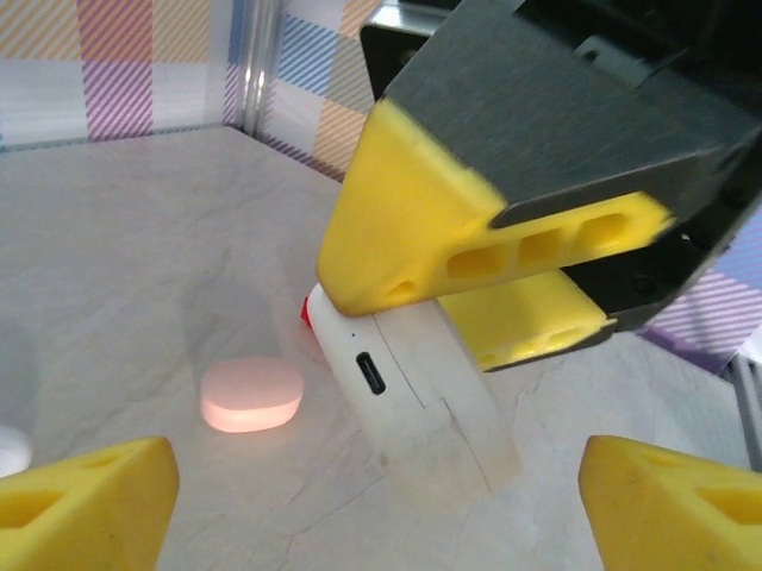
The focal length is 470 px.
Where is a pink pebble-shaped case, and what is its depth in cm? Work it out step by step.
Position in the image: (250, 397)
Edge pixels: (200, 394), (303, 394)
Apparent size = 303 - 200 = 103 px
True size ≈ 5.7 cm
Distance = focal length * true size / apparent size = 470 * 5.7 / 103 = 26.0 cm
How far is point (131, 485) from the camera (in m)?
0.078
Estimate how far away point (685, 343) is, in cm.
55.2
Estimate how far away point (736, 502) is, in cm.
6.6
